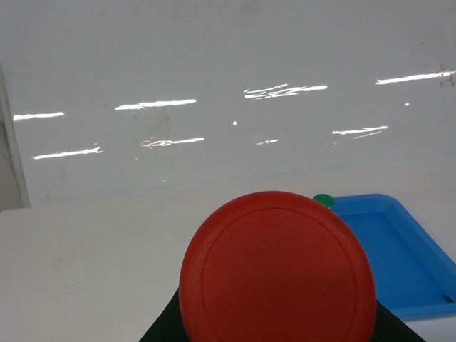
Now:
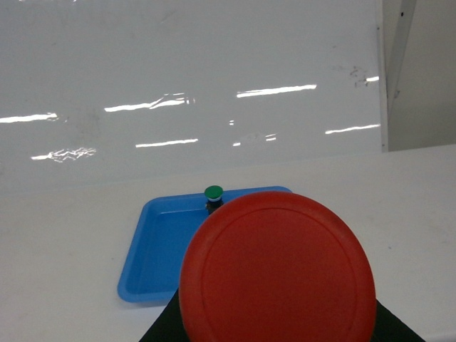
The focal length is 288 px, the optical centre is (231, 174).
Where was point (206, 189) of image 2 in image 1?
[316, 198]
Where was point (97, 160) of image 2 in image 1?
[165, 164]
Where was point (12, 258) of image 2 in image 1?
[99, 277]
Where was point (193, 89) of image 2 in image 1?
[272, 86]
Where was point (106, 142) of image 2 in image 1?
[176, 143]
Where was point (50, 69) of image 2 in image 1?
[119, 64]
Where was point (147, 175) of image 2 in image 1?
[218, 180]
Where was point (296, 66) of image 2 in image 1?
[383, 62]
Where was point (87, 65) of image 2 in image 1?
[160, 60]
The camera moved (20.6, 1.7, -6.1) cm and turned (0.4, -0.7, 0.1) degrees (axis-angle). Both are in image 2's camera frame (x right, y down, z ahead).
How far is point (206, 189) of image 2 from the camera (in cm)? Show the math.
Same point in image 1: (316, 198)
Lens distortion: small
Corrected for the turn = (316, 198) rotated by (-0.4, 0.7, -0.1) degrees = (320, 200)
Parallax in x = 320 - 206 = 114 px
Pixels from centre = 320 - 231 = 89 px
Depth = (focal length × move right - pixels from centre × move ahead) / parallax = (288 × 20.6 - 89 × (-6.1)) / 114 = (5932.8 - (-542.9)) / 114 = 6475.7 / 114 = 56.8 cm
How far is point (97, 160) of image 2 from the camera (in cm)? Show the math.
Same point in image 1: (165, 164)
Lens distortion: small
Corrected for the turn = (165, 164) rotated by (-0.4, 0.7, -0.1) degrees = (169, 166)
Parallax in x = 169 - 97 = 72 px
Pixels from centre = 169 - 231 = -62 px
Depth = (focal length × move right - pixels from centre × move ahead) / parallax = (288 × 20.6 - (-62) × (-6.1)) / 72 = (5932.8 - 378.2) / 72 = 5554.6 / 72 = 77.1 cm
